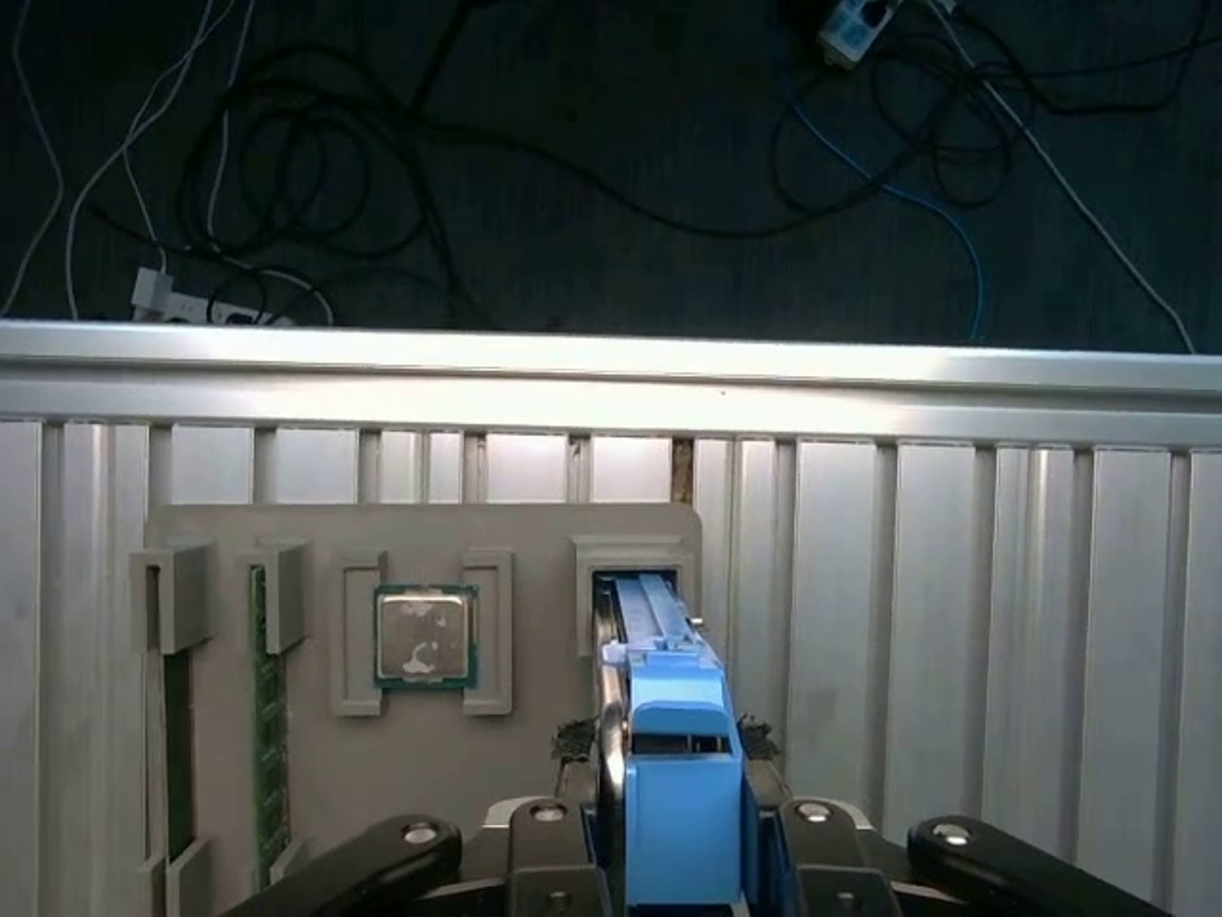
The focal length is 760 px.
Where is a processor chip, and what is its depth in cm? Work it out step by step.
Pixel: (422, 621)
Endpoints: (424, 587), (424, 686)
Size in pixels = 686 - 587 = 99 px
Real size ≈ 3.6 cm
Depth = focal length * real size / size in pixels = 760 * 3.6 / 99 = 27.6 cm
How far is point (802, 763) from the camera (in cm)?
29.4
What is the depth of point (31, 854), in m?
0.285
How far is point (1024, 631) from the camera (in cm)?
29.7
